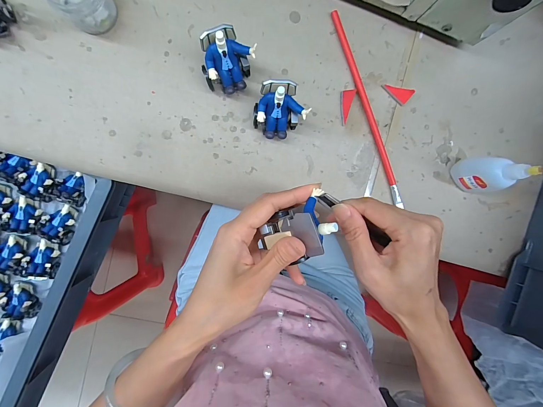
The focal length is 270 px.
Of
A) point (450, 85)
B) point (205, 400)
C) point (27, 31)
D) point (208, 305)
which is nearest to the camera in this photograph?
point (208, 305)

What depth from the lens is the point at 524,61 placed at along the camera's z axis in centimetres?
34.3

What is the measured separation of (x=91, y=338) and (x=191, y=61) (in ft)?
3.769

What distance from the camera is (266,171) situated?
316 mm

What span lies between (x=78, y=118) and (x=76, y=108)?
0.036ft

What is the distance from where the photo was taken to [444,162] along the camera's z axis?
0.342 m

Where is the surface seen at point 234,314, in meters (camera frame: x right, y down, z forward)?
(-0.027, 0.081, 0.194)

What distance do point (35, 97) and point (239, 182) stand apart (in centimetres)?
23.6

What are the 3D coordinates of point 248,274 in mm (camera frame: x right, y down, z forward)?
(-17, 54, 203)

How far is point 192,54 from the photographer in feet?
0.988

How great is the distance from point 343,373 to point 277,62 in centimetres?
33.1

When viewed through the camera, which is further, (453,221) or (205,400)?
(453,221)

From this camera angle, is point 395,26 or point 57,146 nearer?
point 57,146

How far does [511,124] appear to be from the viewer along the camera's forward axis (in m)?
0.349

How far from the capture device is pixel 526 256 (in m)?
0.350

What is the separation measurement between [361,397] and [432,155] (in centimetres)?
28.4

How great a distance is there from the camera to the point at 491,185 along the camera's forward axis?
0.304 m

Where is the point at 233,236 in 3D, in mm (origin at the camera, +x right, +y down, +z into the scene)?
(-29, 24, 199)

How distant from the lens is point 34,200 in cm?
45.1

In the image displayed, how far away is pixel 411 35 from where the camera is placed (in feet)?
1.068

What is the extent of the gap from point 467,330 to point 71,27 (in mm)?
814

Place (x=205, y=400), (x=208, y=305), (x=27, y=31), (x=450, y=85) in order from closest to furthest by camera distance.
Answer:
(x=208, y=305) → (x=205, y=400) → (x=27, y=31) → (x=450, y=85)
